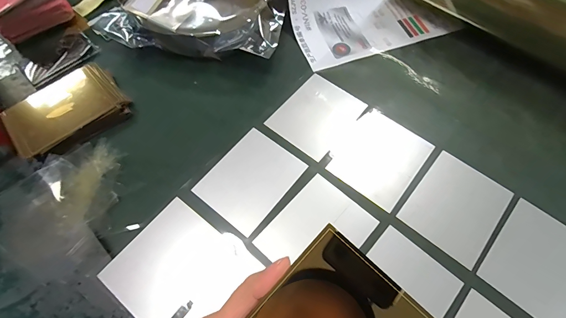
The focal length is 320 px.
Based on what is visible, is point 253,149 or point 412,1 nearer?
point 253,149

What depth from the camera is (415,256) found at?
0.302 meters

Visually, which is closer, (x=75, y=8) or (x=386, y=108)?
(x=386, y=108)

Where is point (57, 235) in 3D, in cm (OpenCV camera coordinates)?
(-21.7, 7.4, 30.6)

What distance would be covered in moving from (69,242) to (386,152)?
0.333m

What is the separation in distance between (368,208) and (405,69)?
0.196 meters

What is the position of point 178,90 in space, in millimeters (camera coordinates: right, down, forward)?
(-129, -85, 392)

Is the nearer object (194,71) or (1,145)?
(194,71)

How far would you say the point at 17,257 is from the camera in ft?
0.992

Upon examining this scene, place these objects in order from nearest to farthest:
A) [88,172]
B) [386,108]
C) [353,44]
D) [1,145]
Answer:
[88,172] → [386,108] → [353,44] → [1,145]

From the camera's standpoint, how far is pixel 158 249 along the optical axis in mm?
317

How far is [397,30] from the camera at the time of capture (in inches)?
17.19

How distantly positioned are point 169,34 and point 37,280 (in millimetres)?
1000

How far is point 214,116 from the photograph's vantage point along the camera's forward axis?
0.378 m

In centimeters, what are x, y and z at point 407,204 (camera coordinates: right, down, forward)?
(12.6, 4.6, 32.2)

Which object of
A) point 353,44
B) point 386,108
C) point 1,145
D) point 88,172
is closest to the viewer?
point 88,172

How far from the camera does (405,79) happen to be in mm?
398

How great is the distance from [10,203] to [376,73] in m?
0.435

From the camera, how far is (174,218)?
0.326 metres

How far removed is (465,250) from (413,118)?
6.00 inches

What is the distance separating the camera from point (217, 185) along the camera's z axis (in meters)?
0.348

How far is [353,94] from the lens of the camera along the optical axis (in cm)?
38.9

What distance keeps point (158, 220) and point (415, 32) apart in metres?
0.401
